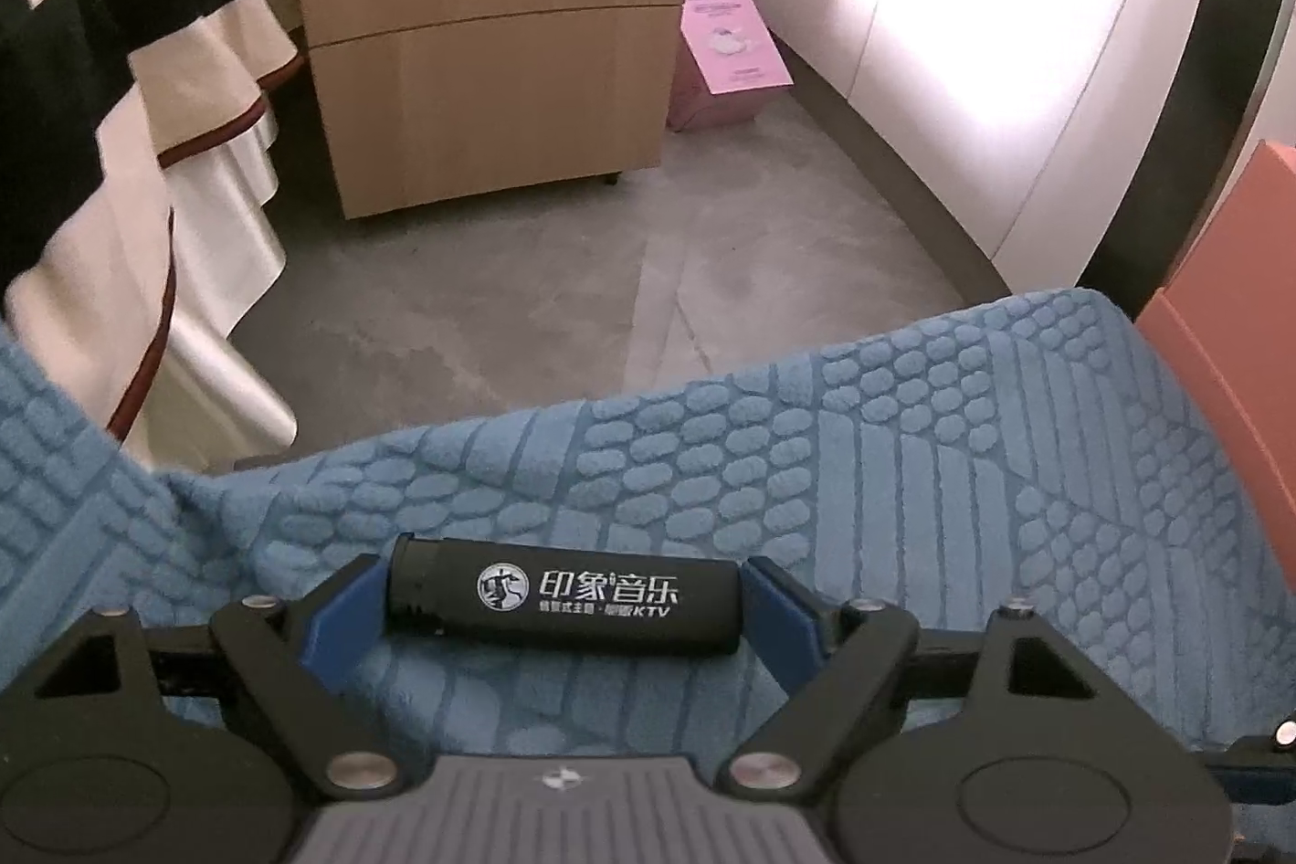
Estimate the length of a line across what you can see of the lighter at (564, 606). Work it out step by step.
Physical size ≈ 2.1 cm
Edges: (561, 646), (569, 550)
Size in the image = sqrt((569 - 561)^2 + (646 - 550)^2) = 96 px
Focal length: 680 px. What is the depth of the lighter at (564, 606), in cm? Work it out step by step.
Distance = focal length * physical size / size in the image = 680 * 2.1 / 96 = 14.9 cm
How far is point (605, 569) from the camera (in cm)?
14.3
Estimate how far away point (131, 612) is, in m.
0.08
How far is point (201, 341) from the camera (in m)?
0.29
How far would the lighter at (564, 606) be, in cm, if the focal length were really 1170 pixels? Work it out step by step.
Distance = focal length * physical size / size in the image = 1170 * 2.1 / 96 = 25.6 cm
